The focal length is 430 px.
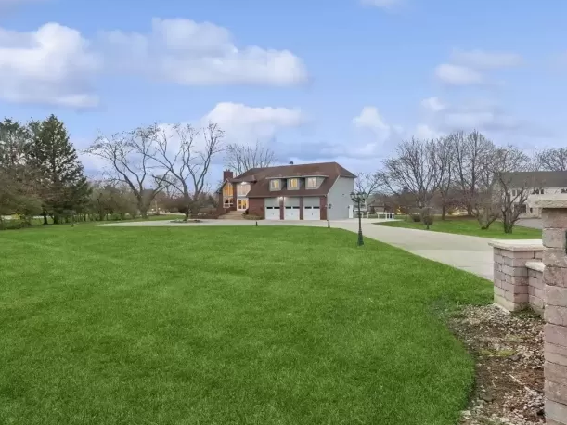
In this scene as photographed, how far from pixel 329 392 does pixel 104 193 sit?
4485 centimetres

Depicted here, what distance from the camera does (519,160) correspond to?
30.4m

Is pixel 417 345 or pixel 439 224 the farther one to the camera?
pixel 439 224

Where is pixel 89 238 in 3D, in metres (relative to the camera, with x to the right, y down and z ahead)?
(-7.33, 0.98, 17.04)

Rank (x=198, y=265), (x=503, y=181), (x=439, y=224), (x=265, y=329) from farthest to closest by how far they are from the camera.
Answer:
(x=439, y=224)
(x=503, y=181)
(x=198, y=265)
(x=265, y=329)

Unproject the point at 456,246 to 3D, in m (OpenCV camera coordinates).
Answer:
(5.82, 1.14, 13.82)

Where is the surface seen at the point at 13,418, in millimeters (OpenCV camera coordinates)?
(-1983, 1530, 3355)

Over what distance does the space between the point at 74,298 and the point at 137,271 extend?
7.49ft

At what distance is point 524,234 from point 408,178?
18796 millimetres

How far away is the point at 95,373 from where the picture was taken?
13.5 feet

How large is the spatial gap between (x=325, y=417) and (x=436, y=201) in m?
37.3

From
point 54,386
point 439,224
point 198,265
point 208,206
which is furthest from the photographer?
point 208,206

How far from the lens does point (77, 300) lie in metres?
6.84

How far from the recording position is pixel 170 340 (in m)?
4.92

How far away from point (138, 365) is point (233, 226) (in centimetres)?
2227

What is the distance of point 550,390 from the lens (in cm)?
268

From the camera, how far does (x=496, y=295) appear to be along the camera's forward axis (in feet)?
19.0

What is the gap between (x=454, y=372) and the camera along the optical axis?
362 cm

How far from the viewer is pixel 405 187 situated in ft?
129

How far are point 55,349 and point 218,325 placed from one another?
172cm

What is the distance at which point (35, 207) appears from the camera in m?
29.9

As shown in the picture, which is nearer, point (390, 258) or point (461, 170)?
point (390, 258)

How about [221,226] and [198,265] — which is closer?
[198,265]
